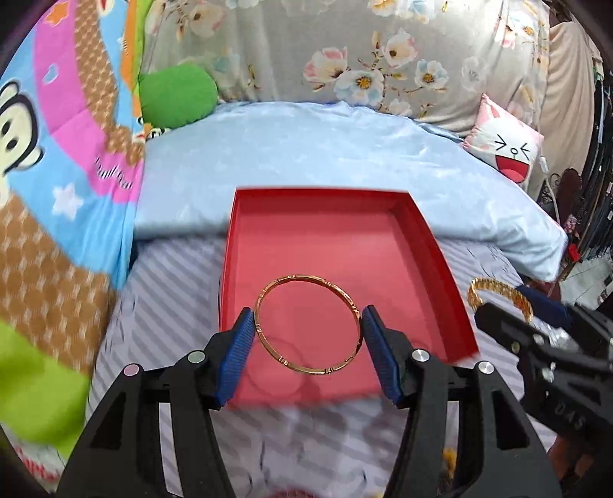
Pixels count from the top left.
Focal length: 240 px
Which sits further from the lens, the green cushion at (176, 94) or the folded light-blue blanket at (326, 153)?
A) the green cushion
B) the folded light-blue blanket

A

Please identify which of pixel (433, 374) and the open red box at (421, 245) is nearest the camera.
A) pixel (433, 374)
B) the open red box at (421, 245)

A

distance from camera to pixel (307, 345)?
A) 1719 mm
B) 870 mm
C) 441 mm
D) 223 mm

D

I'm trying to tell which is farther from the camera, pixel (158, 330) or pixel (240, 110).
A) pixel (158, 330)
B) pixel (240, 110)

B

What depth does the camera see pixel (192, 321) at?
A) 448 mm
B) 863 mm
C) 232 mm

C

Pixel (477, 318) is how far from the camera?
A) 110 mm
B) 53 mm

A

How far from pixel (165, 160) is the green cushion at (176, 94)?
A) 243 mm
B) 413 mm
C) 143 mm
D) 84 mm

B

